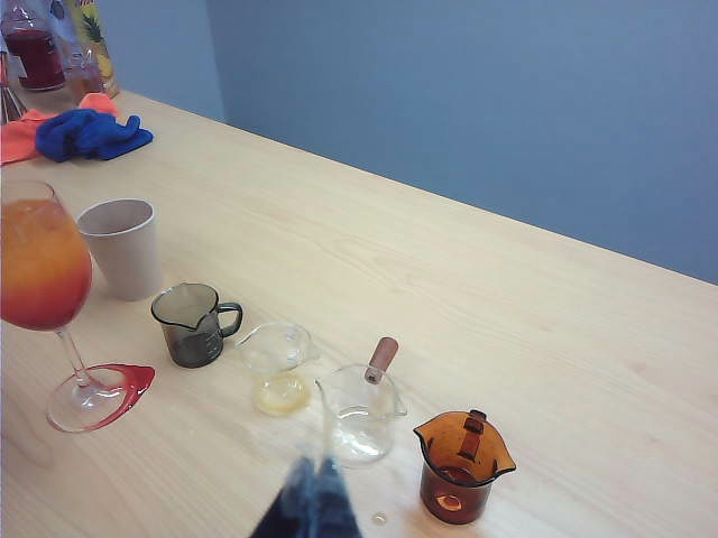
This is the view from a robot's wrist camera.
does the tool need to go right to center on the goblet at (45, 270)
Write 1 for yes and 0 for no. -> 0
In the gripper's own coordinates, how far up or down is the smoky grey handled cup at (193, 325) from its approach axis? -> Move the gripper 0.209 m down.
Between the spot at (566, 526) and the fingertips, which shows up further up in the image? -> The fingertips are further up in the image.
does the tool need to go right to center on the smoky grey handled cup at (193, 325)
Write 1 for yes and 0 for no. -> 0
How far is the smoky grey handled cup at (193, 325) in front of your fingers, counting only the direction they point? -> About 0.306 m along the axis.
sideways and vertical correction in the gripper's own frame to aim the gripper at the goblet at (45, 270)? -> You'd move 0.213 m left and 0.102 m down.
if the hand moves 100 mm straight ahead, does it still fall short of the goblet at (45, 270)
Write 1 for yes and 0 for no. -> 1
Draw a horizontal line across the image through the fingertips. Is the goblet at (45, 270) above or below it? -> The goblet at (45, 270) appears above the fingertips in the image.
